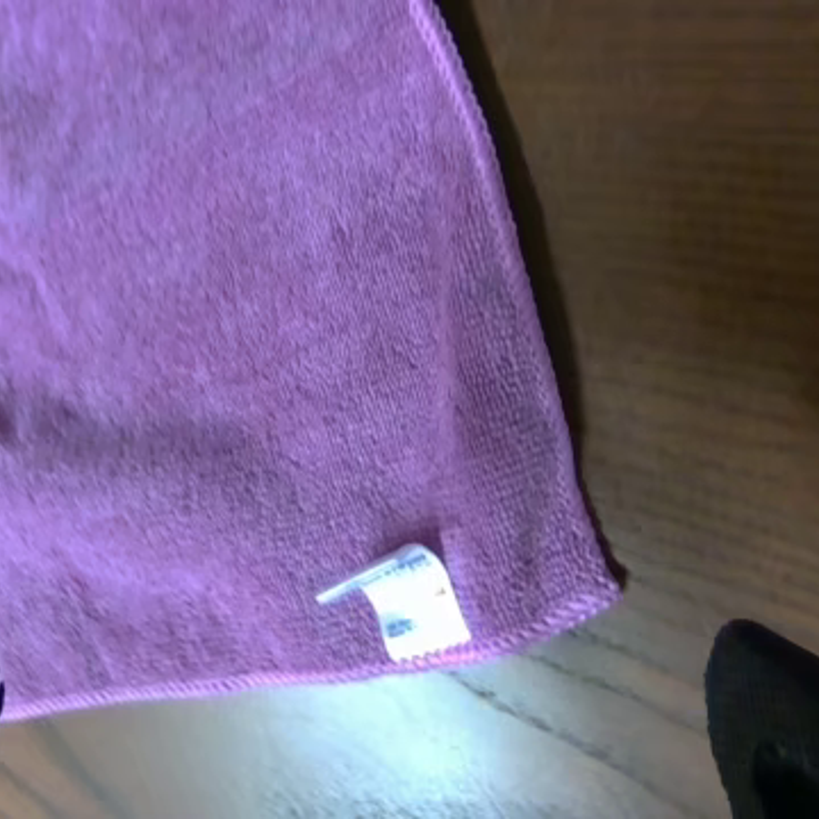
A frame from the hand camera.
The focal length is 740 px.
Q1. Looking at the image, how far left or right of the fingertips is the purple fabric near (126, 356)? No need to be exact.
A1. left by 2 inches

Q2. What's the approach-axis offset to the purple fabric from the fingertips? No need to be exact.
A2. approx. 4 inches

Q3. How far is it from the fingertips to the white tag? No need to be exact.
A3. approx. 3 inches

